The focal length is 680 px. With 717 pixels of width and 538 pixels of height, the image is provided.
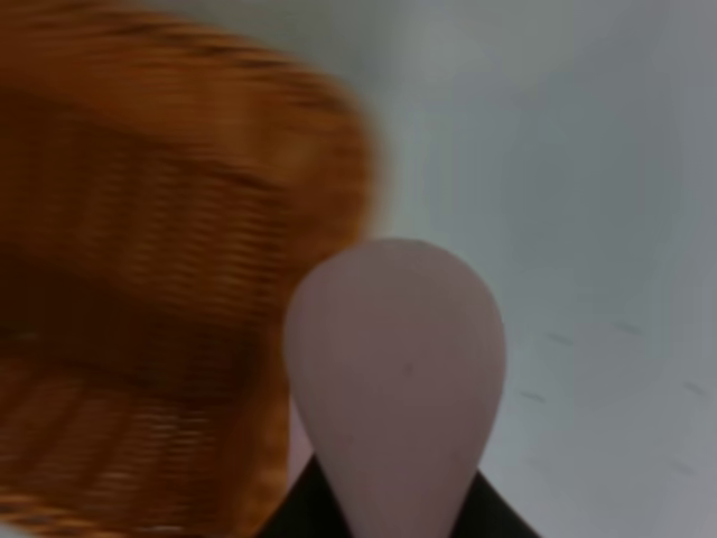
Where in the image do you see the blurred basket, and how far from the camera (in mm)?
(146,290), 318 mm

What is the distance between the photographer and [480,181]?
0.33 meters

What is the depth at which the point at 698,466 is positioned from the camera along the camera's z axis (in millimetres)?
338

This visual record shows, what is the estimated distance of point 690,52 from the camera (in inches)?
12.64

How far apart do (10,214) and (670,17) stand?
31.6 cm

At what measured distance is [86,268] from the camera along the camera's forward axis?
316 mm

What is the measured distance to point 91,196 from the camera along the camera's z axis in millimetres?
313

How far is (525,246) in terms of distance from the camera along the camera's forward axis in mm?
328

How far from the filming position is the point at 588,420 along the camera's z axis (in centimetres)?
33.5

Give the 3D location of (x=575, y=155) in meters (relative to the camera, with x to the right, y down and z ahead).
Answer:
(0.101, -0.054, 0.324)

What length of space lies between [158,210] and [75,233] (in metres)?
0.04

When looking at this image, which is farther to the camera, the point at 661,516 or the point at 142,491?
the point at 661,516

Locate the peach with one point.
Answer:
(396, 380)

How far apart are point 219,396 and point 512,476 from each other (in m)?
0.15

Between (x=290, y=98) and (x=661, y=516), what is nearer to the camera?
(x=290, y=98)

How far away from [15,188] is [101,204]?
39 mm

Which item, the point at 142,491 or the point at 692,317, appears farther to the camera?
the point at 692,317

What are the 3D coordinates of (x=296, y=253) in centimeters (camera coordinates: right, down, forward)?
(-2.9, -0.7, 31.0)

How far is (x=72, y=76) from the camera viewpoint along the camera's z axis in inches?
11.34
